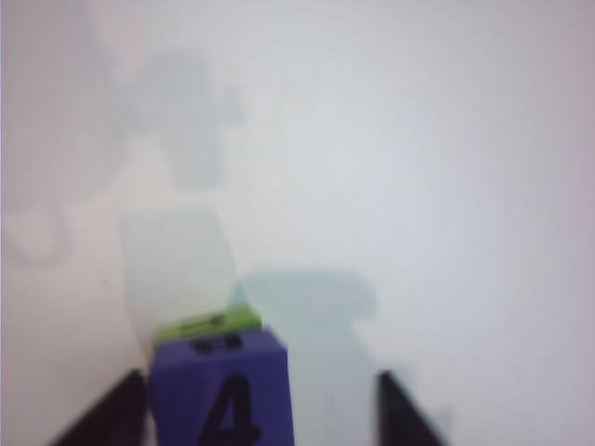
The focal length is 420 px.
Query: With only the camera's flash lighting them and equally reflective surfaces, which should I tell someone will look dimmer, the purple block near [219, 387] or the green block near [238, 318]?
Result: The green block
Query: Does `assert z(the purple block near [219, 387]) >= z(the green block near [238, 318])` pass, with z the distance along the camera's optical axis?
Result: No
